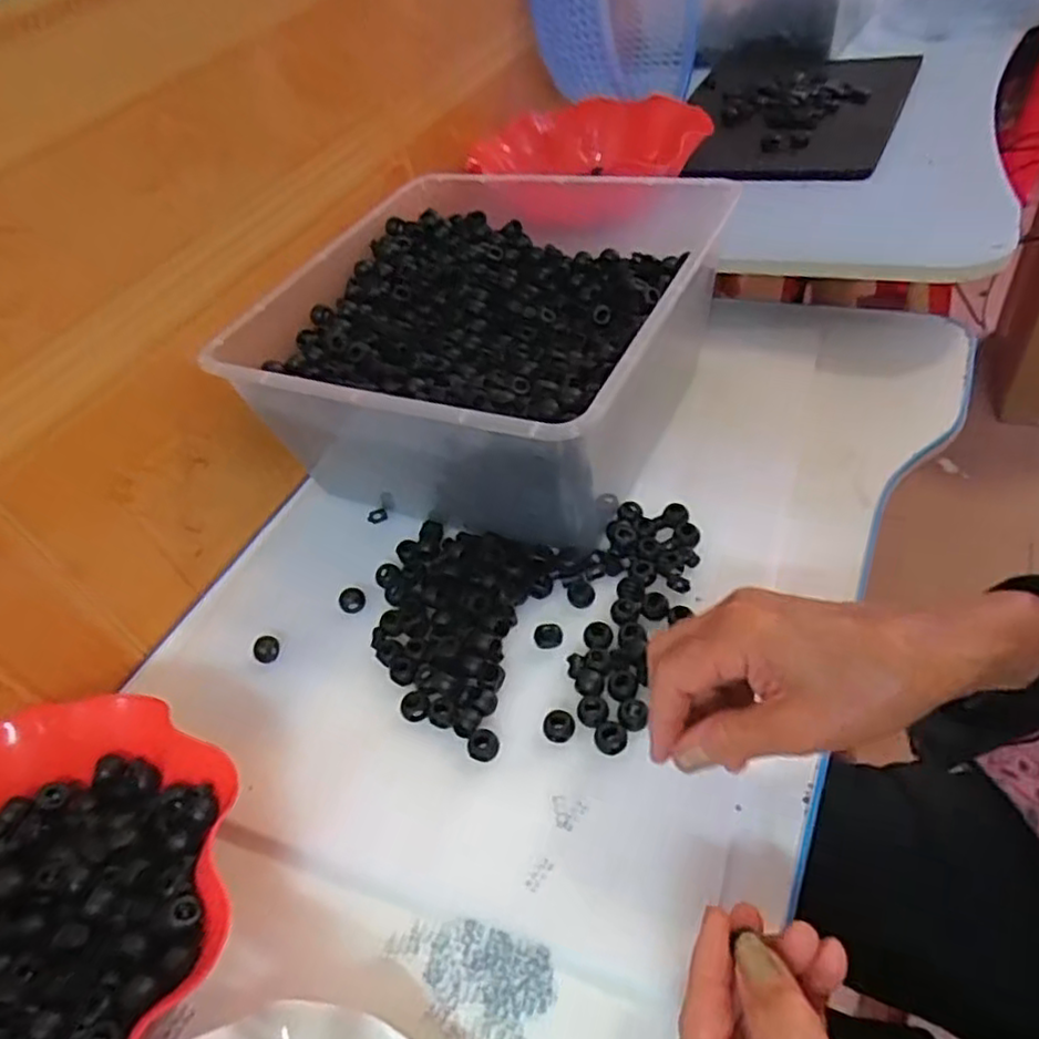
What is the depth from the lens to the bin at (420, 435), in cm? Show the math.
Edge pixels: (199, 357), (699, 357)
Actual size across the line of sight ≈ 39.0 cm
Size in pixels = 699 − 199 = 500 px
Focal length ≈ 720 px
Distance from the camera = focal length × actual size / size in pixels = 720 × 39.0 / 500 = 56.2 cm
